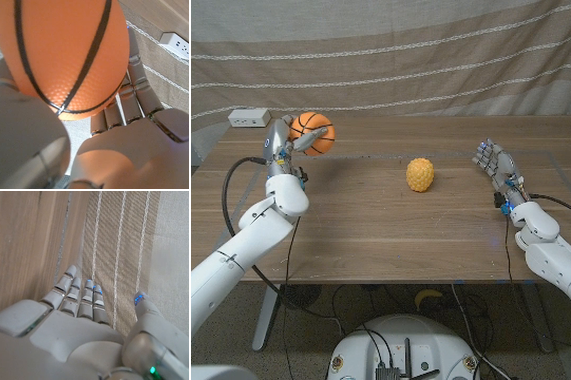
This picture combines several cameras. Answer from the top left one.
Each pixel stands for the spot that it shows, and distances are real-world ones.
Between pixel (156, 53) and pixel (162, 81), the distance is four inches.
Along the camera's viewing axis, pixel (162, 81) is nineteen inches out.
The camera is separated from pixel (156, 53) by seventeen inches.
The direct distance between pixel (161, 62) and pixel (149, 39) works out to four inches.
The image puts pixel (161, 62) at a depth of eighteen inches.
From the lens, pixel (149, 39) is about seventeen inches away.
